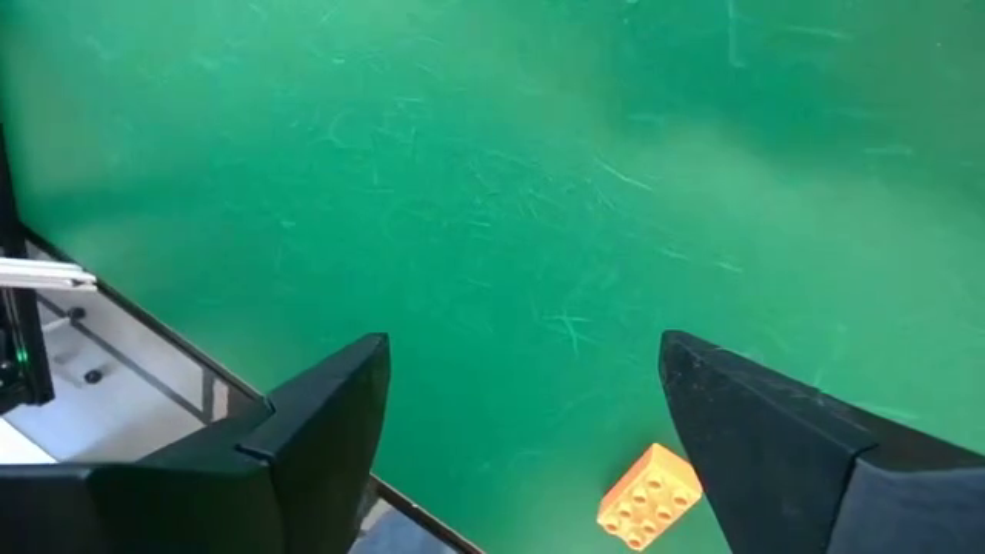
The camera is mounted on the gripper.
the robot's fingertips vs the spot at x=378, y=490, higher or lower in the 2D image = higher
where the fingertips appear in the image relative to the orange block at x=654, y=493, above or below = above
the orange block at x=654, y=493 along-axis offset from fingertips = 127 millimetres
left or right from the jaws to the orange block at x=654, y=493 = right
